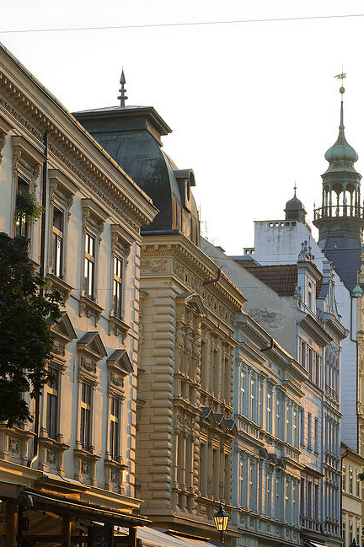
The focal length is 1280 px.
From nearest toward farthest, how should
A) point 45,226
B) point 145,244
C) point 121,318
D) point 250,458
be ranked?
point 45,226 → point 121,318 → point 145,244 → point 250,458

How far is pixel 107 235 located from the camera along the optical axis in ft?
120

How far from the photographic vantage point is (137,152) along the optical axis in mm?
45606

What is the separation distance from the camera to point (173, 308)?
4437cm

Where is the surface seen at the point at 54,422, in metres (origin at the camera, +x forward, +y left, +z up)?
(31.23, 3.13, -3.66)

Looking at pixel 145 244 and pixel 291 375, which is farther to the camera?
pixel 291 375

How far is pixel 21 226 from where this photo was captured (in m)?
29.4

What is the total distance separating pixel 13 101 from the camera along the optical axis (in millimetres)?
28941

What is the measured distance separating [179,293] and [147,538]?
20428 millimetres

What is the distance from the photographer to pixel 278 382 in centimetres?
6389

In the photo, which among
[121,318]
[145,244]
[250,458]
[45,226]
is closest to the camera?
[45,226]

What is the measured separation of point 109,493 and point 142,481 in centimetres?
780

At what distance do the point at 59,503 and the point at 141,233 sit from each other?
91.8 feet

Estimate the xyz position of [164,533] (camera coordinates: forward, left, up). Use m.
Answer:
(28.97, 0.39, -5.91)

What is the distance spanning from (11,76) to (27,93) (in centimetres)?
110

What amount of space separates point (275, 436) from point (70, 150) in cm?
3297

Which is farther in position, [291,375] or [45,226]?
[291,375]

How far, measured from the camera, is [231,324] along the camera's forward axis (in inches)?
2113

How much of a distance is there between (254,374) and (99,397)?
78.5 feet

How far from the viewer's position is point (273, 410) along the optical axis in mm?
62923

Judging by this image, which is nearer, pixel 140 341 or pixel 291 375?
pixel 140 341

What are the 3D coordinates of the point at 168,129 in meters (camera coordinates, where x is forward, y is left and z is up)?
(46.11, 0.50, 5.16)

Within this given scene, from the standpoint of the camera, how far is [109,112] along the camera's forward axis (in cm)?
4503
